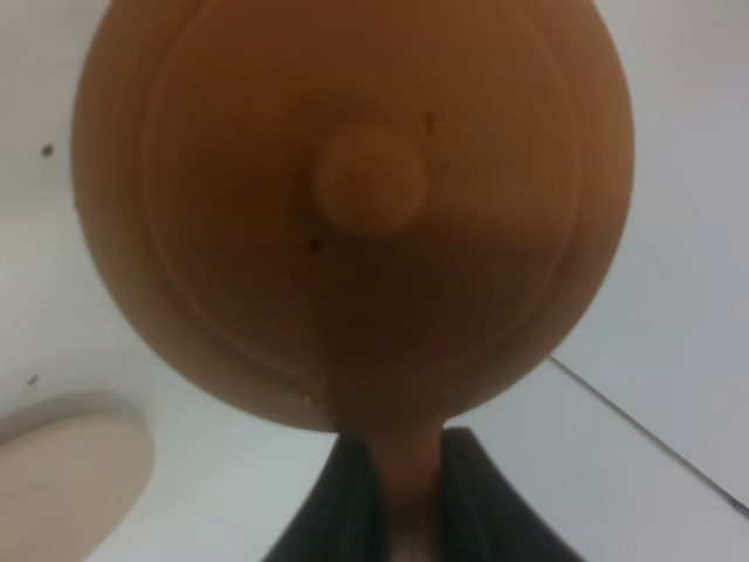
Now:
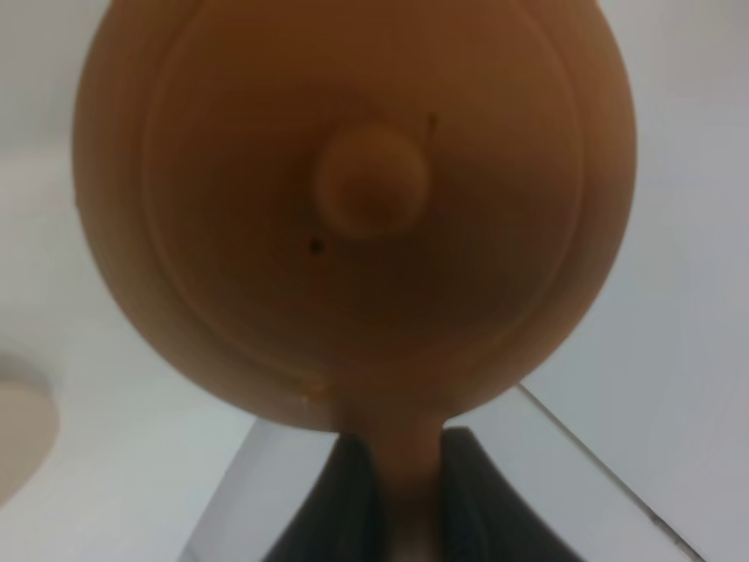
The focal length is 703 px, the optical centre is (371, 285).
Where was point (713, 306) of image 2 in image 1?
out of view
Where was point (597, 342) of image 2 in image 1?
[655, 333]
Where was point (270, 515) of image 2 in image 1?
hidden
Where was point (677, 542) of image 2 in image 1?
out of view
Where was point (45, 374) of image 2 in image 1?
[138, 409]
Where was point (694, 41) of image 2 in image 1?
[713, 32]
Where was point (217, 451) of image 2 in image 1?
[301, 474]
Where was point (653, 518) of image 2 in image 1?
[734, 503]
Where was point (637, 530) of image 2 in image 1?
[719, 517]
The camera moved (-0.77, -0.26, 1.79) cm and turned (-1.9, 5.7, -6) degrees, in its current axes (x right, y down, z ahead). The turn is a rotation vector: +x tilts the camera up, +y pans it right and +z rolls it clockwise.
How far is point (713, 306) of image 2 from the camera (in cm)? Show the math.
Match in image 1: out of view, so can't triangulate
Depth by eye: about 30.1 cm
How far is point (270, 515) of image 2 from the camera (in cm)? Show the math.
Match in image 1: hidden, so can't triangulate
Depth by eye: about 50.7 cm
